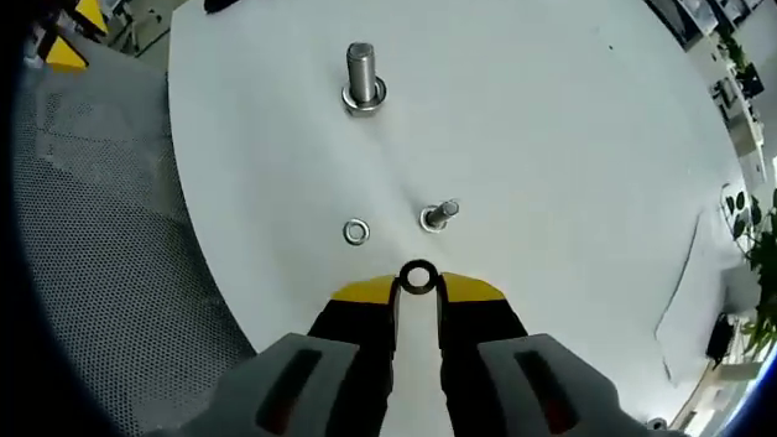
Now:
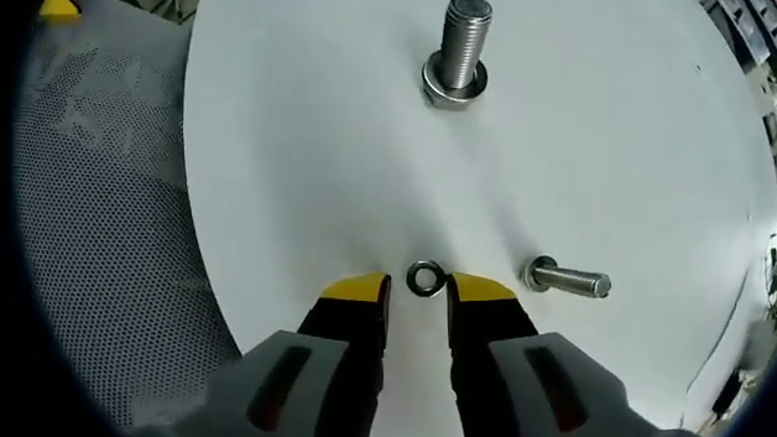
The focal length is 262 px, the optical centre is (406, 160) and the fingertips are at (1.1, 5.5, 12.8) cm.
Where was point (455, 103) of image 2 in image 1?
[366, 111]
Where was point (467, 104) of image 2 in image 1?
[375, 111]
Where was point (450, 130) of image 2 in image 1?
[366, 133]
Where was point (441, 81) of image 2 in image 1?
[354, 97]
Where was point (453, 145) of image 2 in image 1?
[369, 144]
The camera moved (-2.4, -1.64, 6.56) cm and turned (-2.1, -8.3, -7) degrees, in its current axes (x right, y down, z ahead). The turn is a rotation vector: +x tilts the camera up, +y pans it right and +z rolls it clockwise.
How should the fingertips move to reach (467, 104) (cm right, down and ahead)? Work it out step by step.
Same point in image 1: (375, 111)
Lens distortion: small
Without the rotation = (375, 111) rotated by (2.1, 8.3, 7) degrees = (420, 100)
Parallax in x = 420 − 467 = -47 px
Pixels from centre = 420 − 406 = 14 px
Depth = (focal length × move right − pixels from centre × move ahead) ÷ parallax = (262 × (-2.4) − 14 × 6.56) ÷ (-47) = (-628.8 − 91.84) ÷ (-47) = -720.64 ÷ (-47) = 15.3 cm
Right of the camera = (x − centre x) × depth ÷ focal length = (467 − 406) × 15.3 ÷ 262 = 3.6 cm
Down from the camera = (y − centre y) × depth ÷ focal length = (104 − 160) × 15.3 ÷ 262 = -3.3 cm
From the fingertips = (right, down, depth) − fingertips = (3.6, -3.3, 15.3) − (1.1, 5.5, 12.8) = (2.5, -8.8, 2.5) cm
Would closing now pinch that exact spot? no
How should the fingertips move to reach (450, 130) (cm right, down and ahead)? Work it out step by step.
Same point in image 1: (366, 133)
Lens distortion: small
Without the rotation = (366, 133) rotated by (2.1, 8.3, 7) degrees = (408, 121)
Parallax in x = 408 − 450 = -42 px
Pixels from centre = 408 − 406 = 2 px
Depth = (focal length × move right − pixels from centre × move ahead) ÷ parallax = (262 × (-2.4) − 2 × 6.56) ÷ (-42) = (-628.8 − 13.12) ÷ (-42) = -641.92 ÷ (-42) = 15.3 cm
Right of the camera = (x − centre x) × depth ÷ focal length = (450 − 406) × 15.3 ÷ 262 = 2.6 cm
Down from the camera = (y − centre y) × depth ÷ focal length = (130 − 160) × 15.3 ÷ 262 = -1.8 cm
From the fingertips = (right, down, depth) − fingertips = (2.6, -1.8, 15.3) − (1.1, 5.5, 12.8) = (1.5, -7.3, 2.5) cm
Would closing now pinch that exact spot? no
